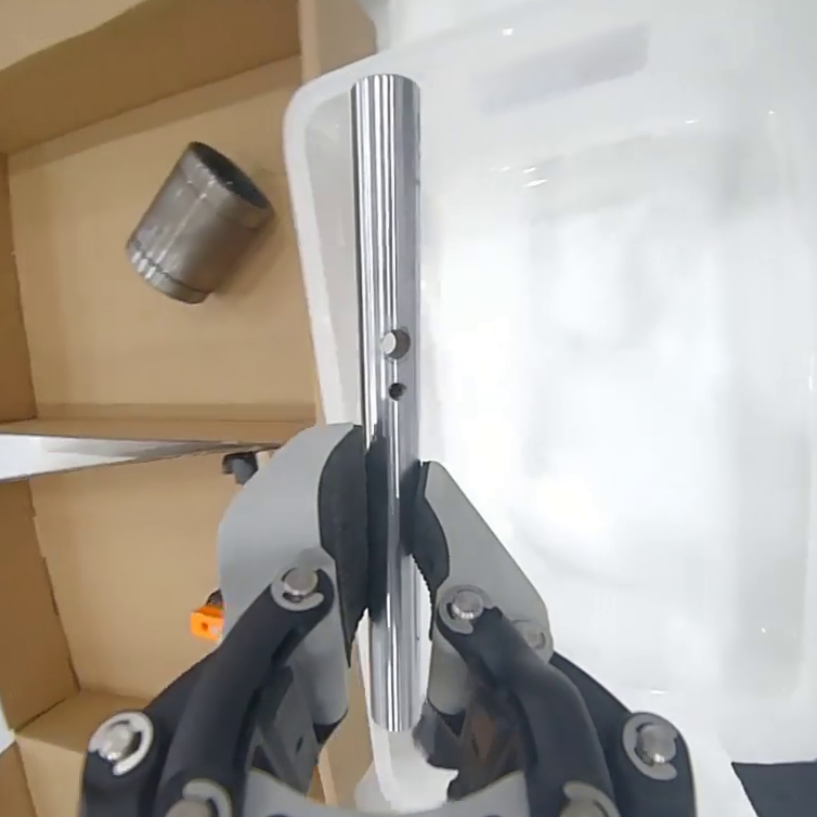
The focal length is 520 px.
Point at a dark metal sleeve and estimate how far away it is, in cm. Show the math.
Location: (198, 222)
Edge pixels: (158, 291), (239, 168)
Apparent size = √((239 - 158)² + (291 - 168)²) = 147 px
Physical size ≈ 8.3 cm
Distance from the camera = focal length · physical size / apparent size = 520 · 8.3 / 147 = 29.4 cm
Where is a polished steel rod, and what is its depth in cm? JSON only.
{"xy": [388, 313], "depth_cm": 11.9}
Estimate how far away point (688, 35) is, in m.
0.207
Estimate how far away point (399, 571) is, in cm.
12.9
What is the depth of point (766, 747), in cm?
25.3
